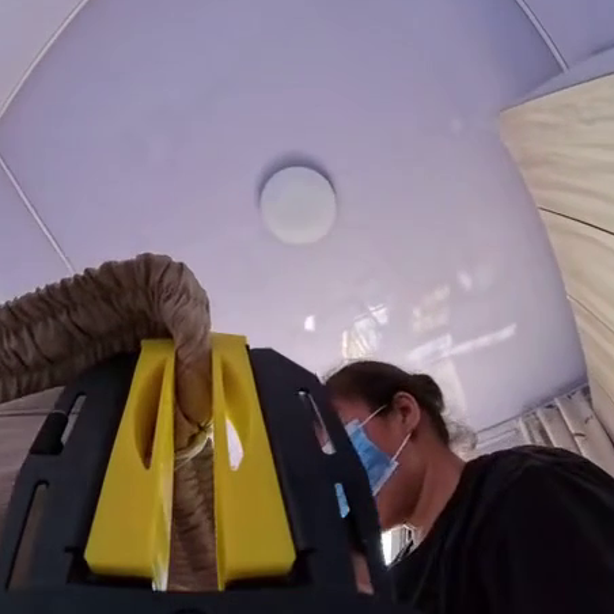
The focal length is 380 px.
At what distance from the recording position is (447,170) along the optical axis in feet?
5.62

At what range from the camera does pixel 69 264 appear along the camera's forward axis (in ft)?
6.30

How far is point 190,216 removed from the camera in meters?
2.01

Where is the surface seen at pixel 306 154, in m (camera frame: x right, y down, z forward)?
(0.023, -0.764, 1.864)

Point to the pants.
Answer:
[86,337]

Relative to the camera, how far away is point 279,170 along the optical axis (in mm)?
1913

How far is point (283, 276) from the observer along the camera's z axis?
2034mm

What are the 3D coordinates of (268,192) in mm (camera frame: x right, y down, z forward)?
(-183, -597, 1945)

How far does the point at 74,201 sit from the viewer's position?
185.9 cm

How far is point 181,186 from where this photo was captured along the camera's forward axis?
6.357 feet

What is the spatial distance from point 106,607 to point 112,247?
7.243ft

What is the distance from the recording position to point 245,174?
1946mm
